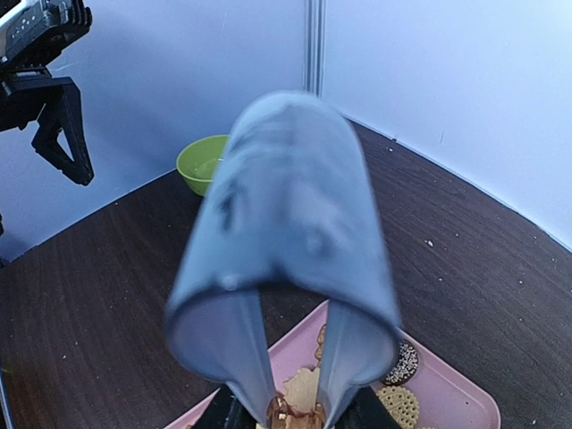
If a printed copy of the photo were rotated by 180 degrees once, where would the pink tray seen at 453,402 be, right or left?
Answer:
left
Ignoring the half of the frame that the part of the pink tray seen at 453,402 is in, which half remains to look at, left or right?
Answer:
left
